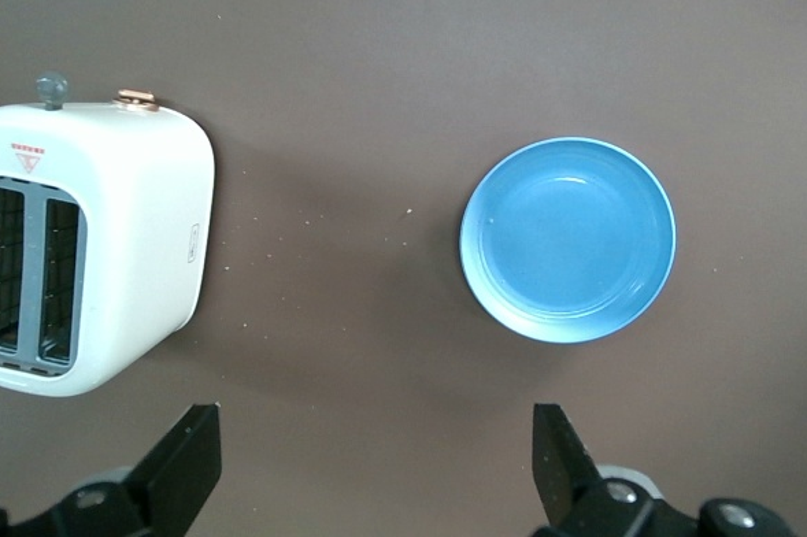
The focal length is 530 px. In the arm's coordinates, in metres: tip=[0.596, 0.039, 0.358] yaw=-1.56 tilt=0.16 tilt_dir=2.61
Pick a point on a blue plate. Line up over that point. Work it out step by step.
Blue plate: pixel (566, 245)
Going straight down, the gripper lands at: (431, 194)
Offset right in the picture ≈ 0.131 m
Offset up in the picture ≈ -0.049 m
Picture right, in the arm's axes = (cos(yaw), sin(yaw)) = (cos(-1.56), sin(-1.56)) = (0.011, -1.000)
Picture up, in the arm's axes = (-sin(yaw), cos(yaw)) = (1.000, 0.011)
Move = offset right × picture right + offset up × picture up = 0.131 × (0.011, -1.000) + (-0.049) × (1.000, 0.011) = (-0.048, -0.132) m
Target = tip + move = (0.596, 0.039) + (-0.048, -0.132) = (0.548, -0.093) m
Length of the move = √((-0.048)² + (-0.132)²) = 0.140 m
Lined up to begin with (within 0.02 m)? 0.140 ≥ 0.02, so no
